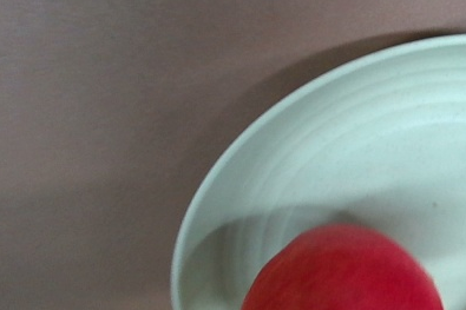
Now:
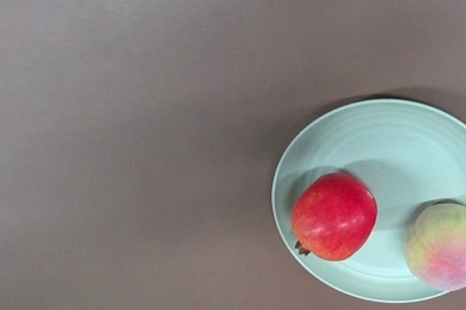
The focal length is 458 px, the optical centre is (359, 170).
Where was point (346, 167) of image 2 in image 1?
[350, 207]
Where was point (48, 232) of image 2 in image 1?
out of view
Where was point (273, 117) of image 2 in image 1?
[162, 94]
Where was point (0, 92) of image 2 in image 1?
out of view
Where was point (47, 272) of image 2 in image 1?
out of view
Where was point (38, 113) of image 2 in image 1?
out of view
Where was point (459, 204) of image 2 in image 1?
out of view
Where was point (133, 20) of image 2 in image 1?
out of view
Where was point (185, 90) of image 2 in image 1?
out of view
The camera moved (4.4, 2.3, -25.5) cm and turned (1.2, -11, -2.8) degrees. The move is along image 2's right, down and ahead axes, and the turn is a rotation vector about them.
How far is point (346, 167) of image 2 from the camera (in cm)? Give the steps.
Same point in image 1: (350, 207)
Lens distortion: small
With the camera's turn undone = (350, 207) rotated by (-1.2, 11, 2.8) degrees = (437, 219)
Disparity in x = 437 - 346 = 91 px
Pixels from centre = 437 - 359 = 78 px
Depth = (focal length * move right - pixels from centre * move ahead) / disparity = (458 * 4.4 - 78 * (-25.5)) / 91 = (2015.2 - (-1989)) / 91 = 4004.2 / 91 = 44.0 cm
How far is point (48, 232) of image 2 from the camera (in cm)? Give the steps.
Same point in image 1: out of view, so can't triangulate
Estimated depth ≈ 54.4 cm
